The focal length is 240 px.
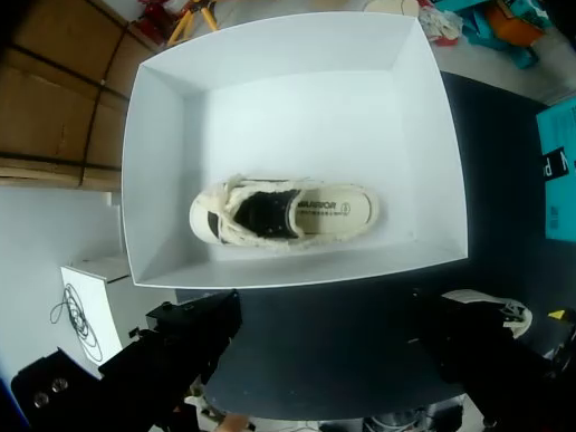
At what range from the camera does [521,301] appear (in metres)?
0.28

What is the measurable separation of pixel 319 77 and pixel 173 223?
1.069 ft

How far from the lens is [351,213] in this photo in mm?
304

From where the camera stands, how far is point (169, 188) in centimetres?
33.2

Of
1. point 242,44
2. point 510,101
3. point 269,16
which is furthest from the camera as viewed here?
point 269,16

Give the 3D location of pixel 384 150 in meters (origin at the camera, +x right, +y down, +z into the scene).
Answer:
(0.142, -0.100, 0.322)

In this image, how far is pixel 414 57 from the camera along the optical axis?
0.22 m

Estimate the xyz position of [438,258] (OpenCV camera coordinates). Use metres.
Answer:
(0.151, 0.045, 0.203)

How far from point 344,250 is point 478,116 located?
348 millimetres

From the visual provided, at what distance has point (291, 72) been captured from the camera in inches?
13.01

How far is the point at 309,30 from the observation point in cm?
22.8

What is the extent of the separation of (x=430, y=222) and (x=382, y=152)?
128 mm

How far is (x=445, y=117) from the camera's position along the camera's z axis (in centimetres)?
18.6

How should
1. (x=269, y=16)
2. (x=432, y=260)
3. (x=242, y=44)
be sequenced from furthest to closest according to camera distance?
(x=269, y=16)
(x=242, y=44)
(x=432, y=260)

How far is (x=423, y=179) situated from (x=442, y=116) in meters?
0.10

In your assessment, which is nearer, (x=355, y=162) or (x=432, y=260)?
(x=432, y=260)

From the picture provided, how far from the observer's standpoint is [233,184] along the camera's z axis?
11.23 inches

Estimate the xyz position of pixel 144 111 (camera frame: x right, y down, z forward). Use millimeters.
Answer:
(-209, -143, 264)

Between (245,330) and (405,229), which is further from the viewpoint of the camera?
(245,330)

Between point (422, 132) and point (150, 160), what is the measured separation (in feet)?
1.21

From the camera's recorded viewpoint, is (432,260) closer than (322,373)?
Yes

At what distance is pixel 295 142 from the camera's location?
34.1 centimetres

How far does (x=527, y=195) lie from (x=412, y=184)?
27.9cm
